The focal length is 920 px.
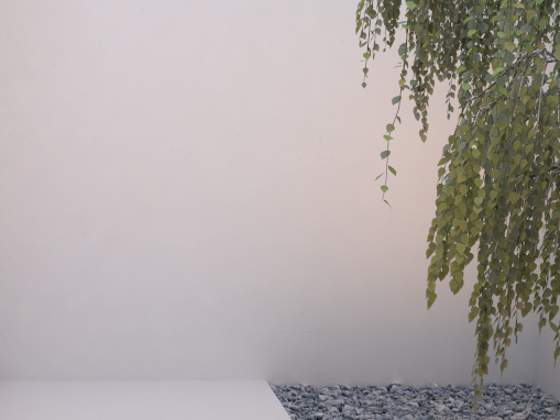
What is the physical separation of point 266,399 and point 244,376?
366 millimetres

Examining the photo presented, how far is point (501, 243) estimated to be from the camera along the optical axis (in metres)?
1.87

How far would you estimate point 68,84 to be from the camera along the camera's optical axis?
446cm

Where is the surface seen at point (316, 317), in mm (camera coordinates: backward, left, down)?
(-4746, -205, 544)

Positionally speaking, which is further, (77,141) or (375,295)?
(375,295)

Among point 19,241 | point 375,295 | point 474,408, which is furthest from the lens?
point 375,295

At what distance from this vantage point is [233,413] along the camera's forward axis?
13.5 ft

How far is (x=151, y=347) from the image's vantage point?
462cm

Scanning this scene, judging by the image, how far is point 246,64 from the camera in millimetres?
4589

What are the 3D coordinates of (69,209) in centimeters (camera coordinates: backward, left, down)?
(-451, 93, 0)

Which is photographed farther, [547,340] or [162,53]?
[547,340]

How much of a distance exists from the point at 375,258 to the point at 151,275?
1.10 meters

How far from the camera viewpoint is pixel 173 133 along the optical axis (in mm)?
4558

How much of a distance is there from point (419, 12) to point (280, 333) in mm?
2546

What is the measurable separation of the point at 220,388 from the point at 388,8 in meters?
2.40

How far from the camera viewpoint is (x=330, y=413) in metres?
4.28

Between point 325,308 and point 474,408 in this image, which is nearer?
point 474,408

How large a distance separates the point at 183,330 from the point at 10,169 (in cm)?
108

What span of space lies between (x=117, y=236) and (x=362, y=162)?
4.01 ft

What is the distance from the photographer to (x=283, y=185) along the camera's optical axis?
15.3 ft

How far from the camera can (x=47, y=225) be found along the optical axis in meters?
4.49

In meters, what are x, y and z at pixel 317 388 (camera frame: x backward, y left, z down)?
(-4.77, -0.22, 0.91)

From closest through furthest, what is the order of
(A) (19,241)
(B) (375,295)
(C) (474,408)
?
(C) (474,408) < (A) (19,241) < (B) (375,295)
